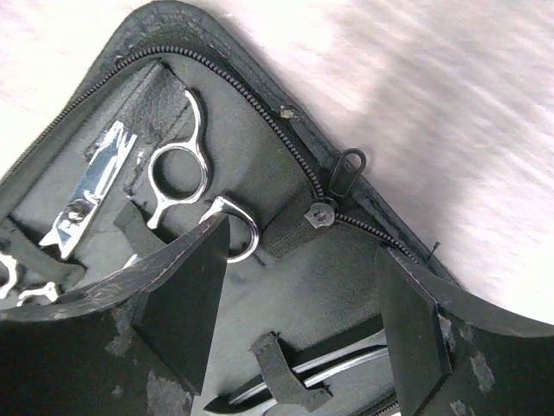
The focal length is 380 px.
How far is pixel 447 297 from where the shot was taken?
0.086m

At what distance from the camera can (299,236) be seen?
0.156m

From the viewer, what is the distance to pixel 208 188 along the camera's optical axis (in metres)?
0.163

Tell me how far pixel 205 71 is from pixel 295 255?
8.2 centimetres

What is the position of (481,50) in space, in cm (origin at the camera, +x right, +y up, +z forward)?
(7.0, 5.4, 12.2)

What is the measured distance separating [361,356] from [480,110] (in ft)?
0.369

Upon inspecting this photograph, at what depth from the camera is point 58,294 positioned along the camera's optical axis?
196mm

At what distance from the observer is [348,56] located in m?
0.135

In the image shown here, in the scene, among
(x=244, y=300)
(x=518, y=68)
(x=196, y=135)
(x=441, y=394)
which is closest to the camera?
(x=441, y=394)

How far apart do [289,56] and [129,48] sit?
0.215 feet

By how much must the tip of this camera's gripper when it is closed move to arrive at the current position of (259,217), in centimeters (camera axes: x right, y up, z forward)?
(-1.6, 1.3, 1.1)

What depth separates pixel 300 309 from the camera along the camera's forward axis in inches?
6.63

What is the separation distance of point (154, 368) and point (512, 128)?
13.5cm

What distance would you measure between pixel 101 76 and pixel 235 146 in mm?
62

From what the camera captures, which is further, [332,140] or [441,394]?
[332,140]

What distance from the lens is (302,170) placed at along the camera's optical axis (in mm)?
146

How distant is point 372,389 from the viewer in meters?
0.169

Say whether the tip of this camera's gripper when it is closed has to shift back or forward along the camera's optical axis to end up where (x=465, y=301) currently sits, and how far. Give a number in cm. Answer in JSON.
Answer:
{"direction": "back", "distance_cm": 6.5}

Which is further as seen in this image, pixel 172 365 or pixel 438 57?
pixel 438 57

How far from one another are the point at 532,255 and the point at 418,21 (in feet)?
0.322

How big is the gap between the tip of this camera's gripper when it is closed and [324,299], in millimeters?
29

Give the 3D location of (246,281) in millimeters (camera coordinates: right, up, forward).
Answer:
(-14, -33, 171)

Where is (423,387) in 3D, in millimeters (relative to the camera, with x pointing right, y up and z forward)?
(35, -43, 86)

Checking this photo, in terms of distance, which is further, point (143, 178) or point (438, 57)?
point (143, 178)

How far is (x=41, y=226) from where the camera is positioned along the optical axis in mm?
194

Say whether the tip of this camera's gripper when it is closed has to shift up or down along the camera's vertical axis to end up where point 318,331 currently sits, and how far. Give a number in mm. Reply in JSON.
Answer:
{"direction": "down", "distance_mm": 39}

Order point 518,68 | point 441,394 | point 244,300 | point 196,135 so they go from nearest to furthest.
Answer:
1. point 441,394
2. point 518,68
3. point 196,135
4. point 244,300
